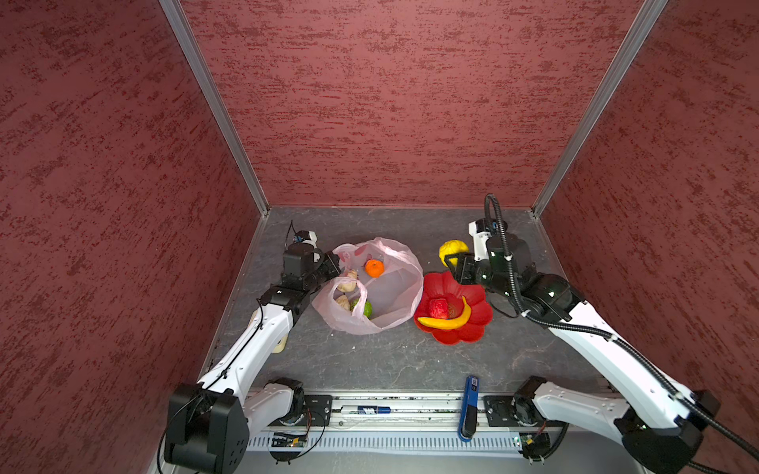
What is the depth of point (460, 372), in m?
0.823
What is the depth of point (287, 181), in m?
1.172
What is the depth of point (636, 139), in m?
0.789
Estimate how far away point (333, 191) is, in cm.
120.4
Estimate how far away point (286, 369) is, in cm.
82.4
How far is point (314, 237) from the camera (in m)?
0.766
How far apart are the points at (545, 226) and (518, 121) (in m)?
0.507
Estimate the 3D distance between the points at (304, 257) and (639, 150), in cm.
92.0
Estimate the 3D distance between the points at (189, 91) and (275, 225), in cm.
53.1
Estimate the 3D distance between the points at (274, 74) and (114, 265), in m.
0.641
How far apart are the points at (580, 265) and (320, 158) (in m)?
1.018
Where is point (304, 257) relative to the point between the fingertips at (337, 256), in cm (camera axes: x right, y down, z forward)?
-3.1, -1.5, -21.5
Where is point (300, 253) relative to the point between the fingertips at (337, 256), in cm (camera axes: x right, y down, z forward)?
-3.9, -2.5, -22.3
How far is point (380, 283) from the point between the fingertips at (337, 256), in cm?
23.8
